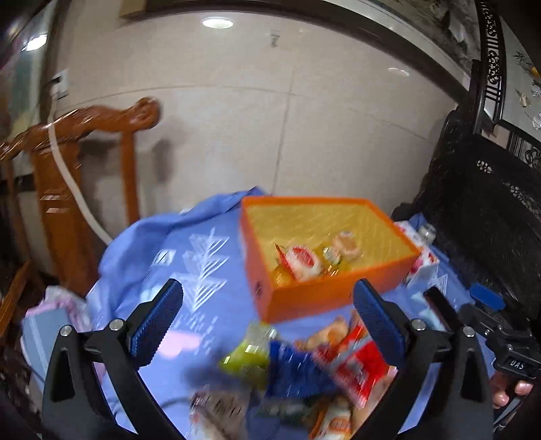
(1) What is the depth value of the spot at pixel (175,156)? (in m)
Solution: 0.46 m
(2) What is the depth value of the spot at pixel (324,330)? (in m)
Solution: 0.29 m
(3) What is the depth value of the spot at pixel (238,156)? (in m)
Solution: 0.48 m
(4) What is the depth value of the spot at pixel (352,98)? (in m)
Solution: 0.42 m
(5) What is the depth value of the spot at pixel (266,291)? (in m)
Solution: 0.27 m
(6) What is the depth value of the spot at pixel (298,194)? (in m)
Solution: 0.56 m
